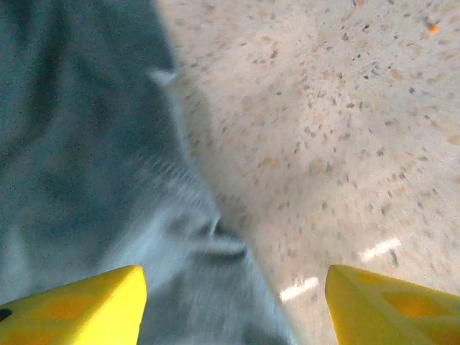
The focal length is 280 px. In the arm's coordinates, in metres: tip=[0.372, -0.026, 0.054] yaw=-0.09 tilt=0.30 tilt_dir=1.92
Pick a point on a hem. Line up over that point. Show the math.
Hem: at (208, 244)
Going straight down, the gripper lands at: (246, 230)
Error right in the picture ~ -0.018 m
Error up in the picture ~ -0.008 m
Picture right, in the arm's axes = (cos(yaw), sin(yaw)) = (cos(-0.09), sin(-0.09)) = (0.996, -0.090)
Picture up, in the arm's axes = (-sin(yaw), cos(yaw)) = (0.090, 0.996)
Move = error right * picture right + error up * picture up = -0.018 * (0.996, -0.090) + (-0.008) * (0.090, 0.996) = (-0.019, -0.006) m
Goal = tip + move = (0.372, -0.026) + (-0.019, -0.006) = (0.353, -0.032) m
Length of the move = sqrt((-0.019)**2 + (-0.006)**2) = 0.01992 m
Lined up already (within 0.02 m)? 0.01992 < 0.02, so yes
